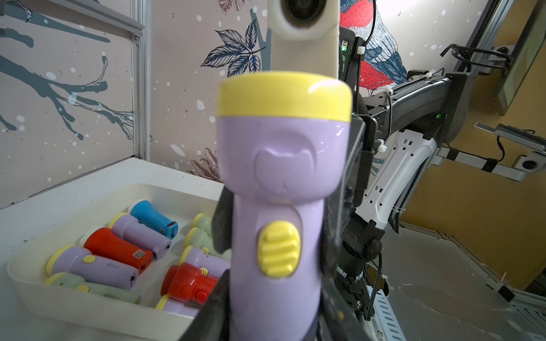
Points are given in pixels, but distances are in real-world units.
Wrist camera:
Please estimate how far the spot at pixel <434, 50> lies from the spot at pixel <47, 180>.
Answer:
1126 mm.
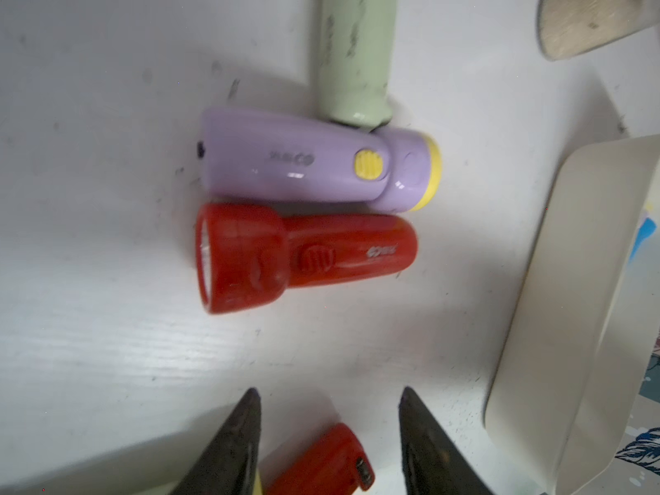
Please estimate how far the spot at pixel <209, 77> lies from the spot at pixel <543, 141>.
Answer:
323 mm.
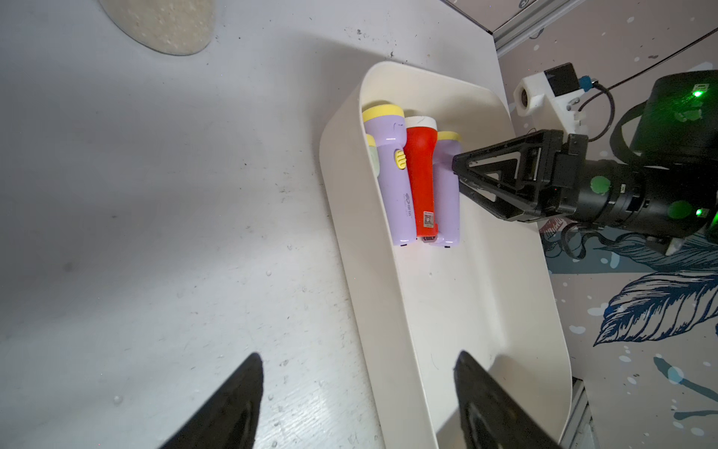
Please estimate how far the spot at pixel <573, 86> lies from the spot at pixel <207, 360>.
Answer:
377 mm.
